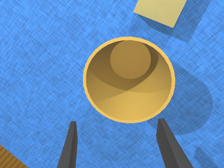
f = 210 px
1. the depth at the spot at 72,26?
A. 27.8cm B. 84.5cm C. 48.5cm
A
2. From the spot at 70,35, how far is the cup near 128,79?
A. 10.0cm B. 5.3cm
A
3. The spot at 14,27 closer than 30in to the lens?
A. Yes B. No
A
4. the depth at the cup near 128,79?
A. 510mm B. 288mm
B
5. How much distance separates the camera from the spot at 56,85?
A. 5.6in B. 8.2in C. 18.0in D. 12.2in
D
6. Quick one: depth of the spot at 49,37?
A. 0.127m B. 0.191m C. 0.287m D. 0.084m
C
